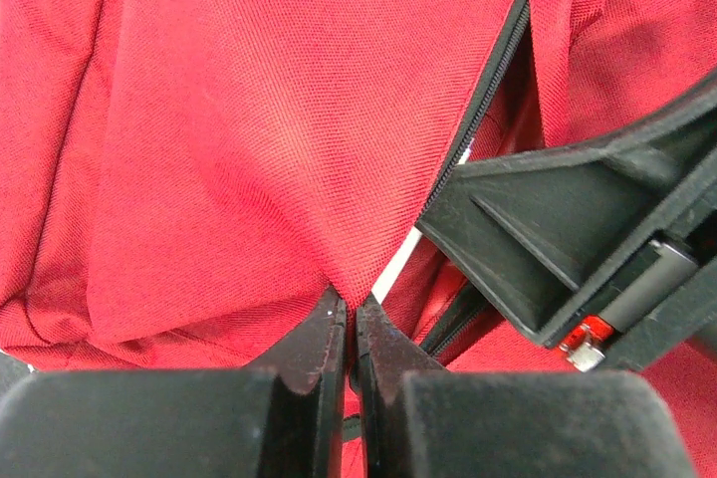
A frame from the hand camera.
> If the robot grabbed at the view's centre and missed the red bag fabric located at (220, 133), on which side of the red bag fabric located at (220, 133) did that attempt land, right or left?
Right
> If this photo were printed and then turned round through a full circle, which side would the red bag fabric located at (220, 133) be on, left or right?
Left
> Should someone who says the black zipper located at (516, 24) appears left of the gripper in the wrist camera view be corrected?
Yes
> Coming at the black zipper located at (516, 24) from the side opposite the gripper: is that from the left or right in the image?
Right
